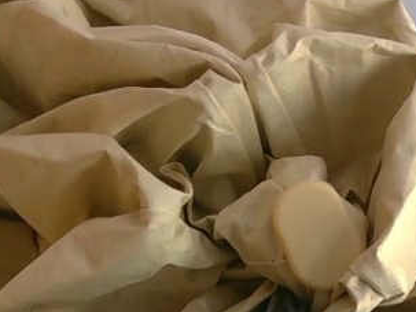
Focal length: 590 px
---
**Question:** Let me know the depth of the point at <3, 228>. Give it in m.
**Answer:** I'd estimate 0.180 meters.

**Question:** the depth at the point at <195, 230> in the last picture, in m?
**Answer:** Maybe 0.132 meters.

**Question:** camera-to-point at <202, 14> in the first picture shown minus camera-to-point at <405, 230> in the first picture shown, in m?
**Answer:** Around 0.060 meters, I think.

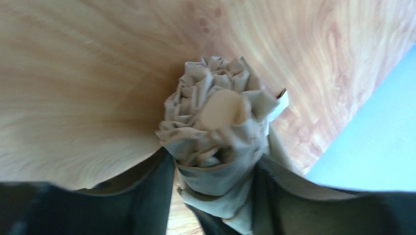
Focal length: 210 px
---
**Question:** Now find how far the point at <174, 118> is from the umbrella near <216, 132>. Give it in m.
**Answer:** It's about 0.026 meters.

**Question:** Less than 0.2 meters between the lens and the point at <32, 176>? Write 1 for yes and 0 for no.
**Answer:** 1

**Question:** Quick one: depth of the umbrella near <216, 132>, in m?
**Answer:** 0.096 meters or so.

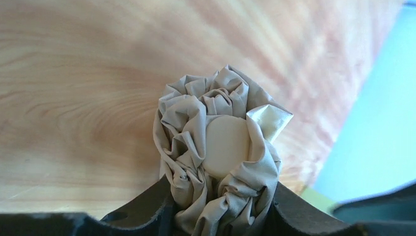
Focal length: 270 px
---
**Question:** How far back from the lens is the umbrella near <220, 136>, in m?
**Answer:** I'd estimate 0.096 meters.

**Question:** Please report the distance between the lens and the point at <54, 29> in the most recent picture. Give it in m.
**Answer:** Around 0.123 meters.

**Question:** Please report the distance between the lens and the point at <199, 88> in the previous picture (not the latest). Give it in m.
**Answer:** Close to 0.108 meters.

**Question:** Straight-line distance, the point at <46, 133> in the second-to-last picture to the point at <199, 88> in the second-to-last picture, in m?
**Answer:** Around 0.072 meters, point to point.

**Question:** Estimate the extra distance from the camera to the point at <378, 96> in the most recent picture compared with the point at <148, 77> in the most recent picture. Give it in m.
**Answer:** The gap is 0.579 meters.

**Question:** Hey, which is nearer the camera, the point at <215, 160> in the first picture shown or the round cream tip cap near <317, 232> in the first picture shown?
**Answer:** The round cream tip cap near <317, 232> in the first picture shown is closer.

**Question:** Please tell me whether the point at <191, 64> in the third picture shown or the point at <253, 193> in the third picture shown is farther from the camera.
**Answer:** The point at <191, 64> in the third picture shown is farther.

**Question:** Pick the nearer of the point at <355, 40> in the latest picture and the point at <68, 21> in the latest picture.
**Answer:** The closer one is the point at <68, 21> in the latest picture.

